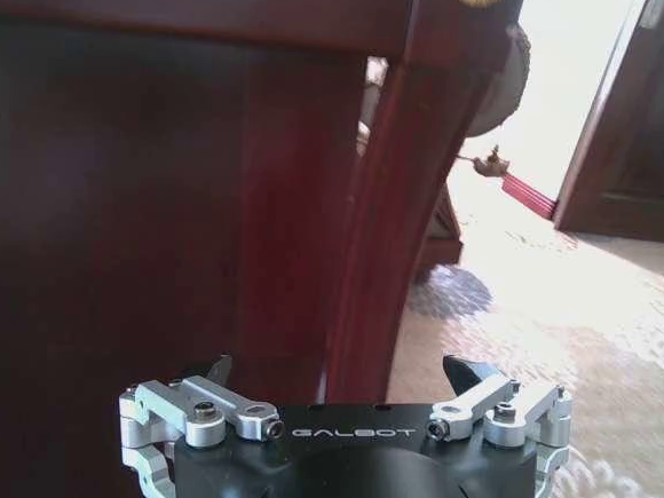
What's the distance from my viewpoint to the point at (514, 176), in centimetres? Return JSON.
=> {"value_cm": 230.8}
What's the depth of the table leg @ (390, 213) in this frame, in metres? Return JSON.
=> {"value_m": 0.401}
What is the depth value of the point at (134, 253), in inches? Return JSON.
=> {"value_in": 30.8}
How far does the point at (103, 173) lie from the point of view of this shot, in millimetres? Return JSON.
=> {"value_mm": 716}
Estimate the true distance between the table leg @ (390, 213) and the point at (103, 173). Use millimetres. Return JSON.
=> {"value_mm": 536}
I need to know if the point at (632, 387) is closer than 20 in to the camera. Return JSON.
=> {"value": false}
